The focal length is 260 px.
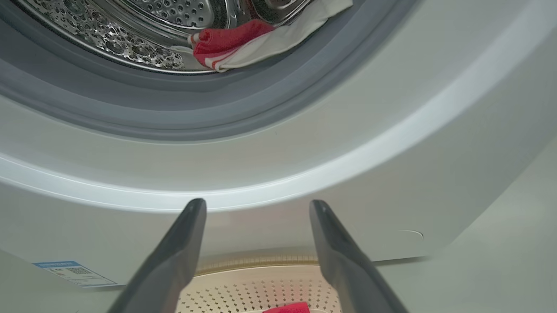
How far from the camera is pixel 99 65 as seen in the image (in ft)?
0.702

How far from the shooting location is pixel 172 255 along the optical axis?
0.238 ft

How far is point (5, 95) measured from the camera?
0.159m

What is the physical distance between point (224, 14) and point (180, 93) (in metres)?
0.326

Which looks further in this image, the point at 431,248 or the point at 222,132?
the point at 431,248

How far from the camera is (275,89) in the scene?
0.174 metres

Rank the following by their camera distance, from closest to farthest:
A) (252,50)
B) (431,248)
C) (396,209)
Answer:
(252,50) → (396,209) → (431,248)

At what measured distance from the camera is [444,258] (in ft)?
1.348

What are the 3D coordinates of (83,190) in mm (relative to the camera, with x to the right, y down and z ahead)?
(-171, 30, 214)

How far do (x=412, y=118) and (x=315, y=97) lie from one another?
0.074 meters

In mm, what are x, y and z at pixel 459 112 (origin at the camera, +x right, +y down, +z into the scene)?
(120, -29, 181)

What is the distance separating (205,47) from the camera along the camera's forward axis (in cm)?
22.3

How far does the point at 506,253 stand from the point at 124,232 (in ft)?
1.821

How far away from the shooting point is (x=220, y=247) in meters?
0.288

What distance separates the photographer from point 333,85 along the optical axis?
178mm

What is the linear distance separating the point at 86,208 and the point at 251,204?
0.149 meters

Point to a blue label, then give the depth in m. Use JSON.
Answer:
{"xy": [76, 272], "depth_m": 0.318}

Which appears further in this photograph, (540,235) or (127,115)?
(540,235)
